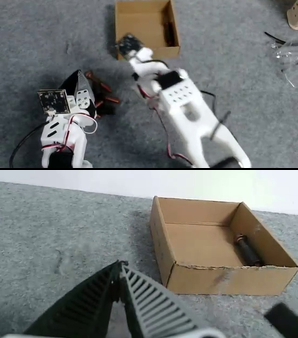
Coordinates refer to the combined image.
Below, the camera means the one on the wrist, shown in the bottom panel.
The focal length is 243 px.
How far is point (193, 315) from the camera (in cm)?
9.2
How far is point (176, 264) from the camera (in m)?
0.258
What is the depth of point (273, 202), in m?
0.478
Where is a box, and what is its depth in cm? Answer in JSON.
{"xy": [215, 279], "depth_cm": 27.3}
